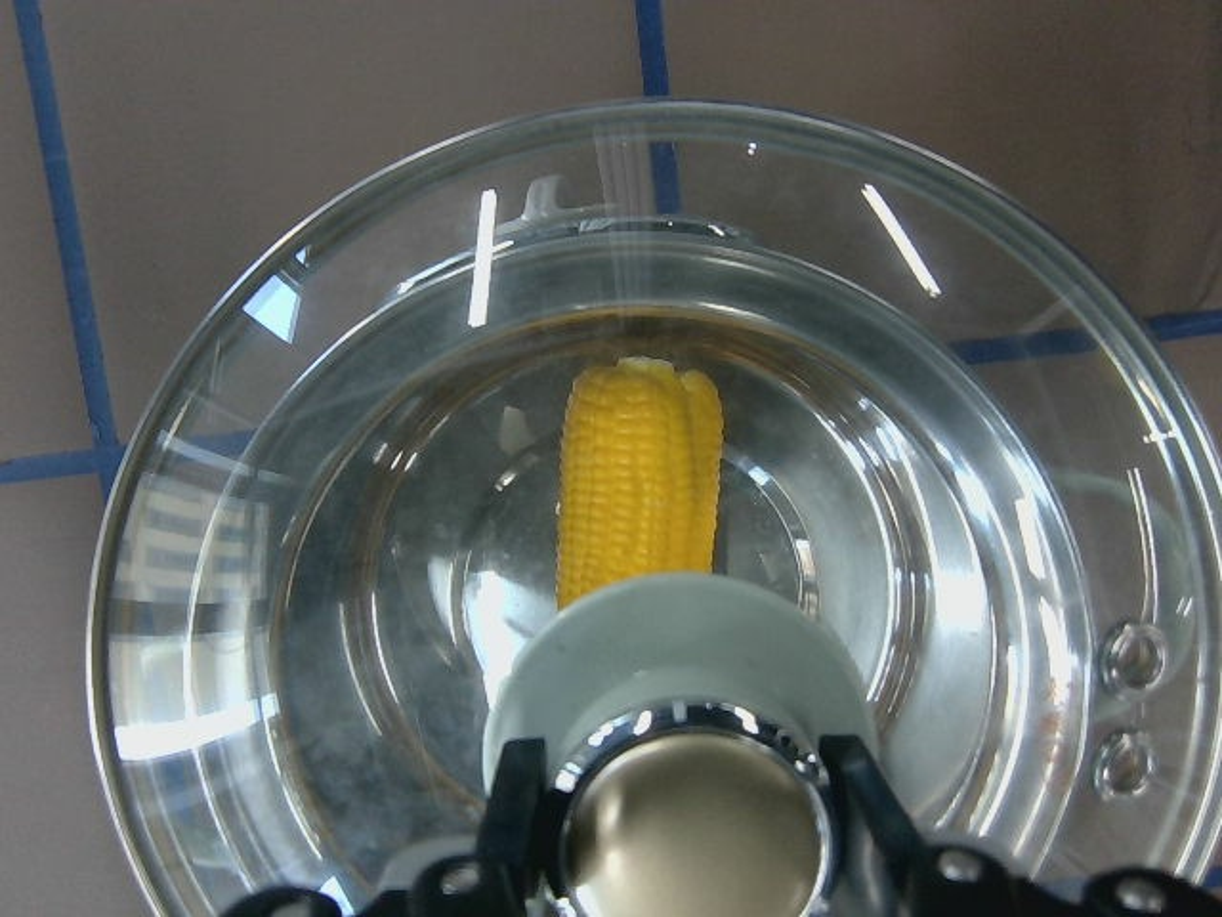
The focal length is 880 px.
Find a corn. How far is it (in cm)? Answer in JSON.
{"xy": [642, 421], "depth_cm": 26.1}
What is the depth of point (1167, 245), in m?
0.347
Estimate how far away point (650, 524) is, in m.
0.264
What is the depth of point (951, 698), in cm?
27.2
